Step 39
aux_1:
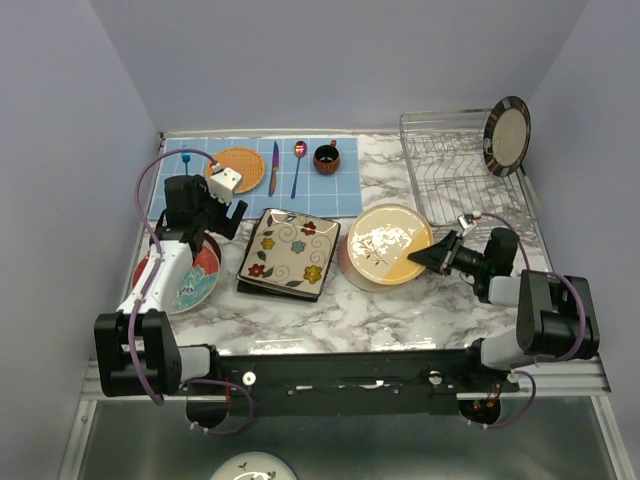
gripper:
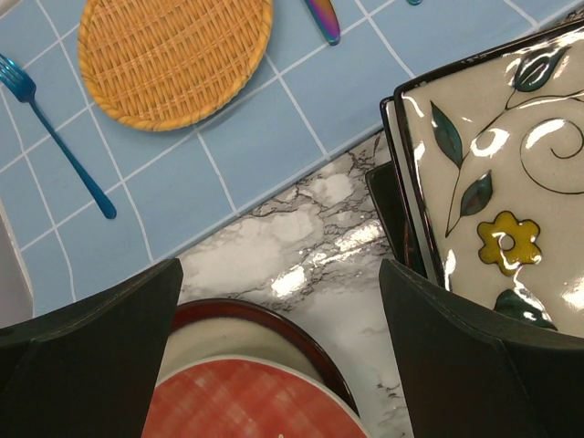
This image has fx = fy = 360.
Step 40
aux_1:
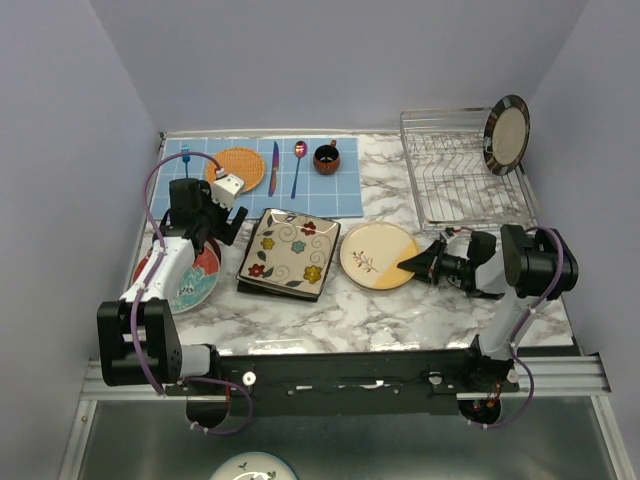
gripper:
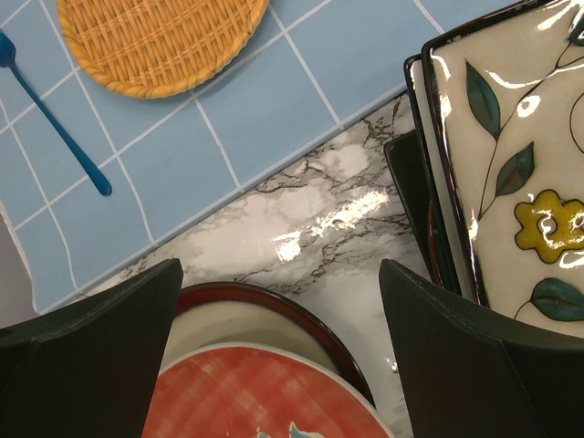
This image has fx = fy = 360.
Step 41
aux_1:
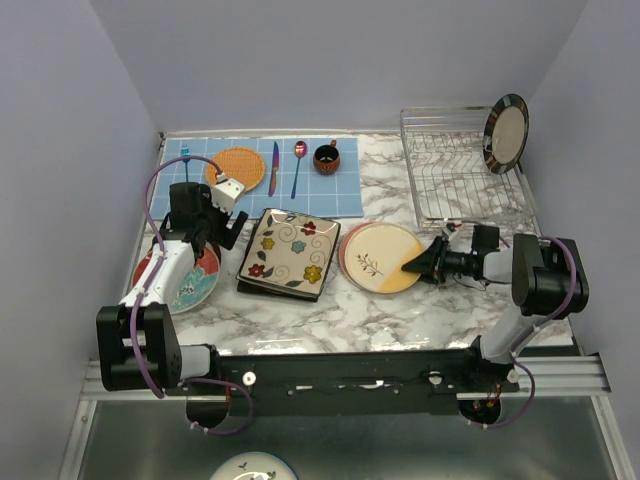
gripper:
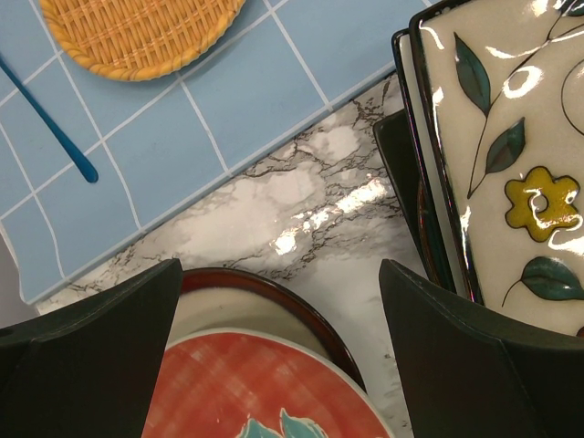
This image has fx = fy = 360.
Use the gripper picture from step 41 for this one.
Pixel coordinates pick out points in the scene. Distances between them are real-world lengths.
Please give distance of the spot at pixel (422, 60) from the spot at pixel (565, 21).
~6.0 cm
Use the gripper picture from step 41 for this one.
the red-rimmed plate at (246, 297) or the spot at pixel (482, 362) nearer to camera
The spot at pixel (482, 362)
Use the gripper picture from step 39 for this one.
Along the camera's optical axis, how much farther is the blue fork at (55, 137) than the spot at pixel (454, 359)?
~25.2 cm
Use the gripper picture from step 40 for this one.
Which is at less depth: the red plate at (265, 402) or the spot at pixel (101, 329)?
The spot at pixel (101, 329)
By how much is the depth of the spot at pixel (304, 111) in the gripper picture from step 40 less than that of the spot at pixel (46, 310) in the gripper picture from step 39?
7.0 cm
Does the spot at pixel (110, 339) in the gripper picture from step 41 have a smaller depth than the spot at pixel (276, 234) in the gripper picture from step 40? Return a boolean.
True
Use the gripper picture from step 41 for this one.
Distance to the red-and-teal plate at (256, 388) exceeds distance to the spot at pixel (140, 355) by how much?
~12.0 cm
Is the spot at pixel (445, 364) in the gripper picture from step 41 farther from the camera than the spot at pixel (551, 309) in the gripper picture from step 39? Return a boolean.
False
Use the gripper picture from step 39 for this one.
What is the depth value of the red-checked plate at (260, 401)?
~24.2 cm
